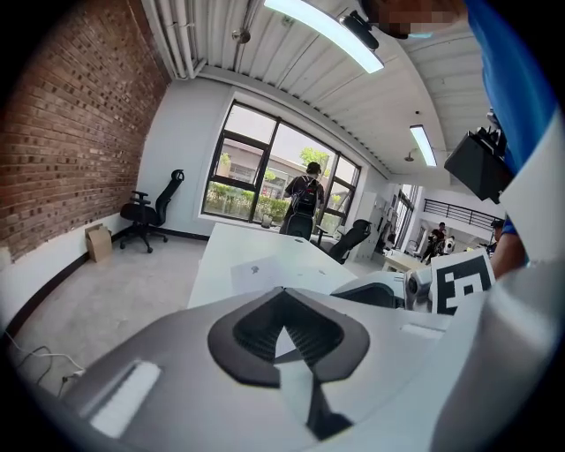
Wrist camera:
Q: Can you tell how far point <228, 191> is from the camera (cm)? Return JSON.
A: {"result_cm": 237.4}
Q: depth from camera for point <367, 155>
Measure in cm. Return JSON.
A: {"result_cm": 289.6}
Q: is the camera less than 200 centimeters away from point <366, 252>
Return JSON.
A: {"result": false}
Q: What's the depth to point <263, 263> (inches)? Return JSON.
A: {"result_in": 16.8}
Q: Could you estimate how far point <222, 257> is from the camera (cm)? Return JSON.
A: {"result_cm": 38.8}
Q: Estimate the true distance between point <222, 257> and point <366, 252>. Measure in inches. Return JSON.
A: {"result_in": 157.7}
